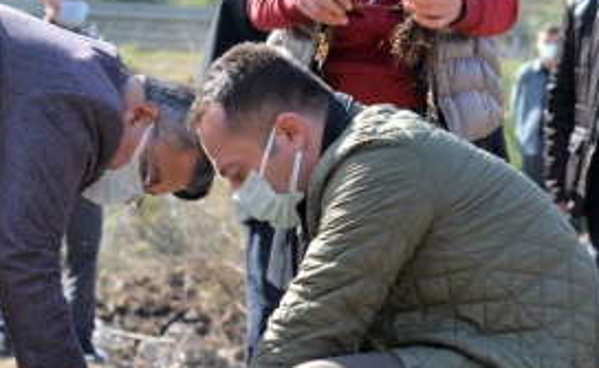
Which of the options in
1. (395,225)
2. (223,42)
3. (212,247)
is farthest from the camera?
(212,247)

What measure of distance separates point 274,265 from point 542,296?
3.75 ft

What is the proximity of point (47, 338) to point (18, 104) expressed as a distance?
19.9 inches

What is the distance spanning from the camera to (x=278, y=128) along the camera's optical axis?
3992mm

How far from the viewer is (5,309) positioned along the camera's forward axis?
393 cm

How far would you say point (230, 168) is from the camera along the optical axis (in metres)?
4.06

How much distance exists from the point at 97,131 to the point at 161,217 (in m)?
7.97

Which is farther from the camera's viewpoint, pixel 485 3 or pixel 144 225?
pixel 144 225

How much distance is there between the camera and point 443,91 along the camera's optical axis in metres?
4.70

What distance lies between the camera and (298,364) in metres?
3.93

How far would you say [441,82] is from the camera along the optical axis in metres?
4.69

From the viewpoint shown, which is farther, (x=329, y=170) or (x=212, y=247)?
(x=212, y=247)

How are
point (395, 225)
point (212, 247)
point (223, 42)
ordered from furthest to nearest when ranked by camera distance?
point (212, 247) > point (223, 42) > point (395, 225)

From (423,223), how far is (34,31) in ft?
3.14

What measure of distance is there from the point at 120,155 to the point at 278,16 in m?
0.78

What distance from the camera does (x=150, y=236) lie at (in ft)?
39.1

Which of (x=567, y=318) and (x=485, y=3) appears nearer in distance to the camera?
(x=567, y=318)

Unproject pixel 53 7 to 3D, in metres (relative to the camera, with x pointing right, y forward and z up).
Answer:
(-1.23, 9.20, 0.88)

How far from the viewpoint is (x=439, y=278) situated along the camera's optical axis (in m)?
3.92

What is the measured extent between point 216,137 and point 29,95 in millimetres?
417

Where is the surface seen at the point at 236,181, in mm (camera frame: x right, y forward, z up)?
(-141, 4148, 5)

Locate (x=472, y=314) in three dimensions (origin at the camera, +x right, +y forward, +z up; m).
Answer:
(0.36, 3.91, -0.27)

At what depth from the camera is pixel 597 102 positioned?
6.53 meters
